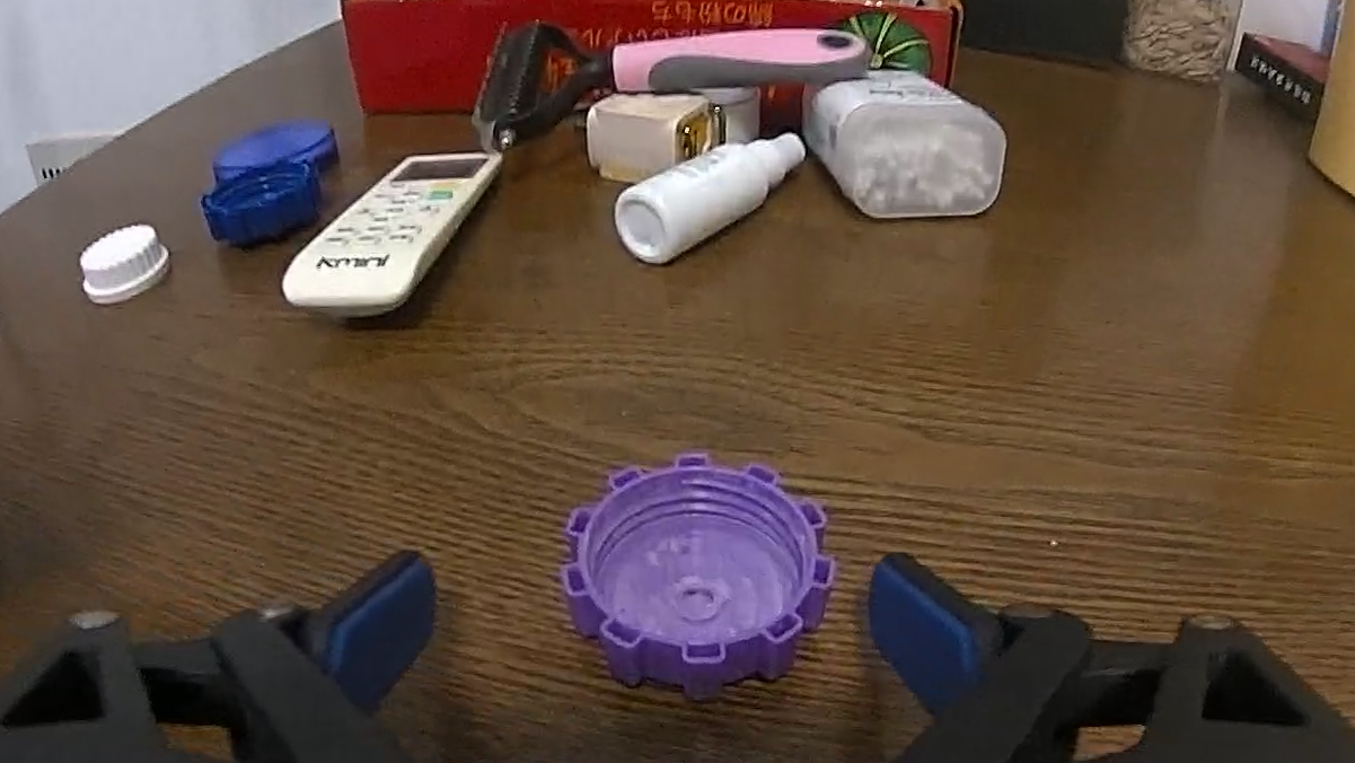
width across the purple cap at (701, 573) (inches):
2
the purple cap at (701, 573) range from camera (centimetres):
17
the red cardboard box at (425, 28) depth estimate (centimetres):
41
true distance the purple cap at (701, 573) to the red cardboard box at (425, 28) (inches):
14
